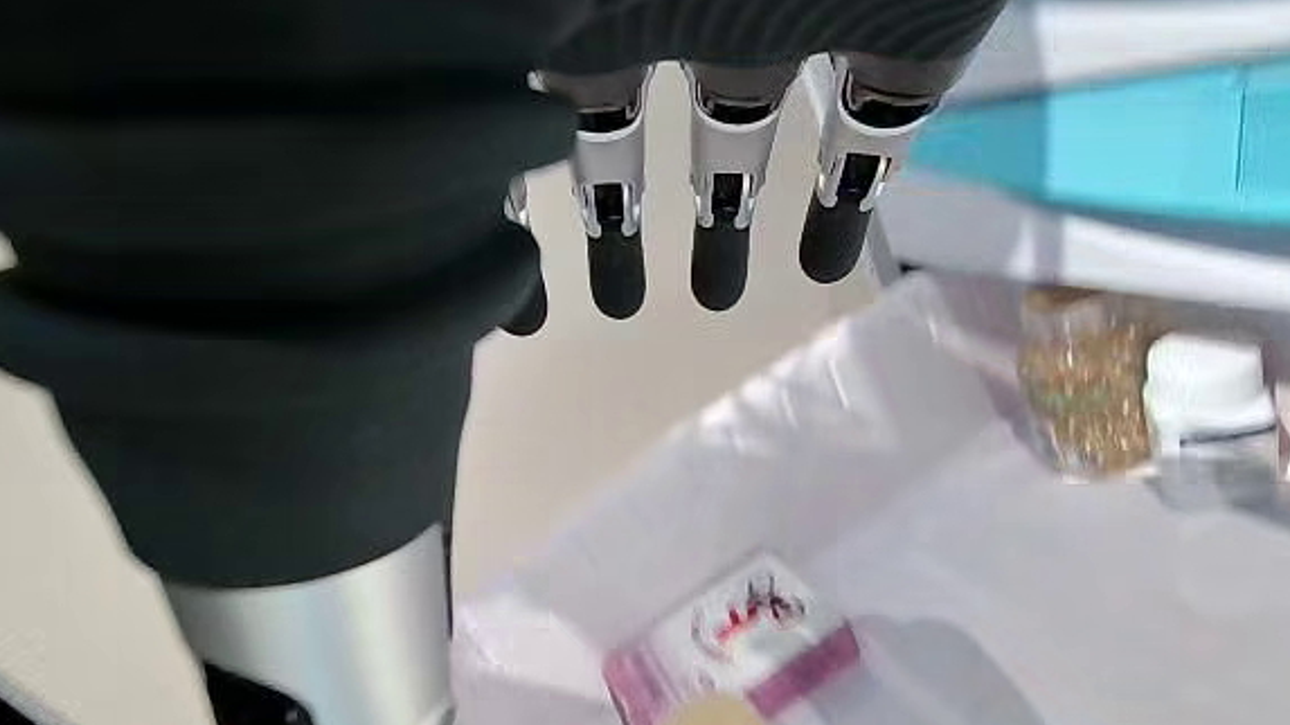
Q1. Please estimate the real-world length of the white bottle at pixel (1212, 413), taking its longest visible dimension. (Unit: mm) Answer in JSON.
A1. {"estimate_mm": 69}

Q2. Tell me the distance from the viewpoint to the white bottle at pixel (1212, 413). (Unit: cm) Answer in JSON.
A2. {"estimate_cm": 27.5}

